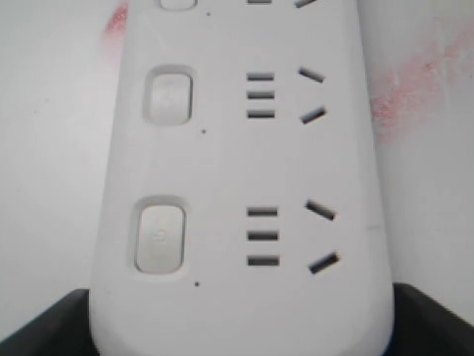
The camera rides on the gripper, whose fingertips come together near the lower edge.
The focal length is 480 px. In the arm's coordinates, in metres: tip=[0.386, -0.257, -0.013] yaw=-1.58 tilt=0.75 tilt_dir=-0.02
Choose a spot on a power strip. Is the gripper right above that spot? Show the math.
Power strip: at (238, 196)
Going straight down, the gripper lands at: (241, 349)
Error right in the picture ≈ -0.001 m
Error up in the picture ≈ 0.030 m
Picture right, in the arm's axes = (cos(yaw), sin(yaw)) = (cos(-1.58), sin(-1.58)) = (-0.009, -1.000)
Picture up, in the arm's axes = (-sin(yaw), cos(yaw)) = (1.000, -0.009)
Move = error right · picture right + error up · picture up = -0.001 · (-0.009, -1.000) + 0.030 · (1.000, -0.009) = (0.030, 0.001) m
Goal = tip + move = (0.386, -0.257) + (0.030, 0.001) = (0.416, -0.256) m
Distance to move = √(0.030² + 0.001²) = 0.030 m
Lined up (within 0.02 m)? 0.030 ≥ 0.02, so no
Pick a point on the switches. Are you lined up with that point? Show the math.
Switches: at (161, 235)
Going straight down, the gripper lands at: (241, 349)
Error right in the picture ≈ -0.019 m
Error up in the picture ≈ 0.021 m
Picture right, in the arm's axes = (cos(yaw), sin(yaw)) = (cos(-1.58), sin(-1.58)) = (-0.009, -1.000)
Picture up, in the arm's axes = (-sin(yaw), cos(yaw)) = (1.000, -0.009)
Move = error right · picture right + error up · picture up = -0.019 · (-0.009, -1.000) + 0.021 · (1.000, -0.009) = (0.021, 0.019) m
Goal = tip + move = (0.386, -0.257) + (0.021, 0.019) = (0.407, -0.238) m
Distance to move = √(0.021² + 0.019²) = 0.028 m
Lined up (within 0.02 m)? 0.028 ≥ 0.02, so no
